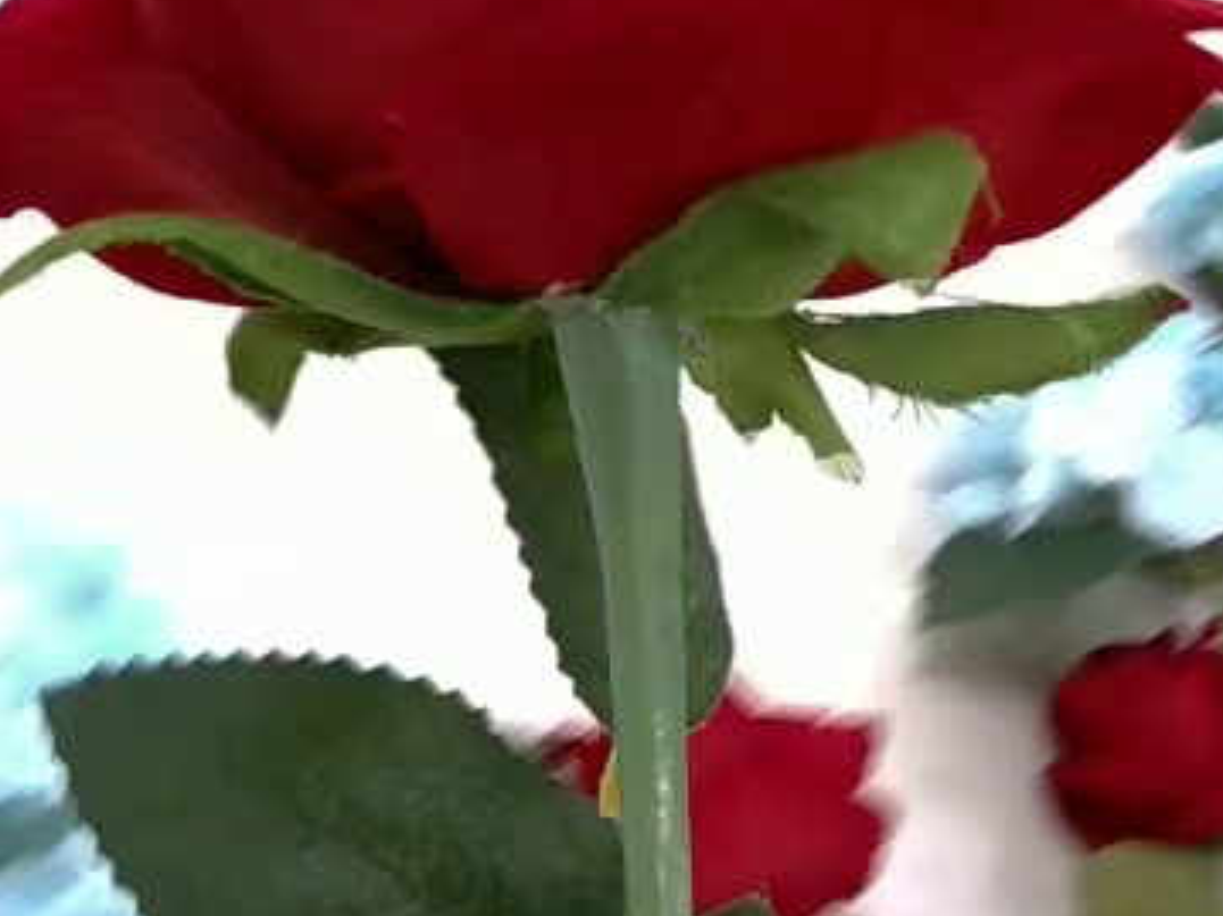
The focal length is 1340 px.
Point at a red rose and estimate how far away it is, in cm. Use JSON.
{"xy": [1163, 740], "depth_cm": 40.3}
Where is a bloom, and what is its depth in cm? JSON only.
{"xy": [795, 815], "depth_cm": 31.1}
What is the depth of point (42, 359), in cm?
36.8
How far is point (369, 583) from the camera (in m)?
0.37
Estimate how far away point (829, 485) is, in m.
0.47
